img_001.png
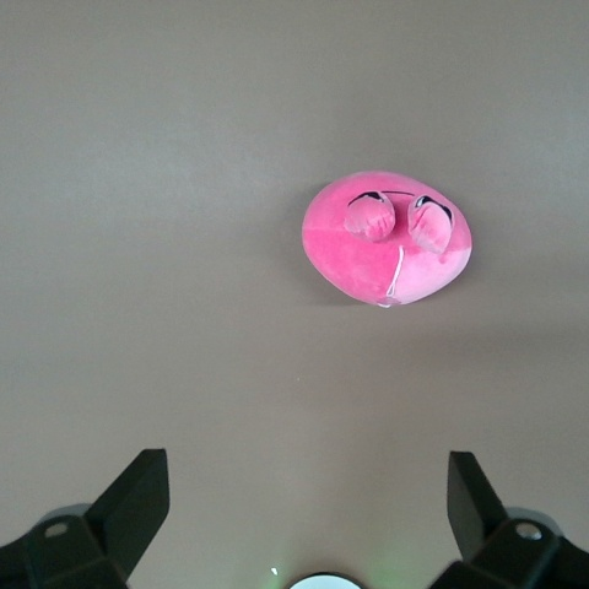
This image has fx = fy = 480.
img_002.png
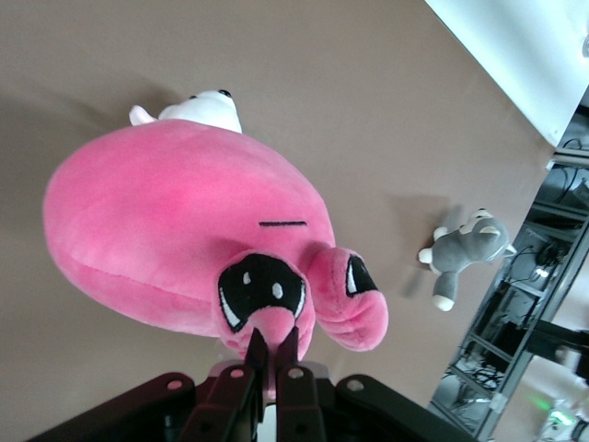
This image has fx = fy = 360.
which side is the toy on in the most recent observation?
left
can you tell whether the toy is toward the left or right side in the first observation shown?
right
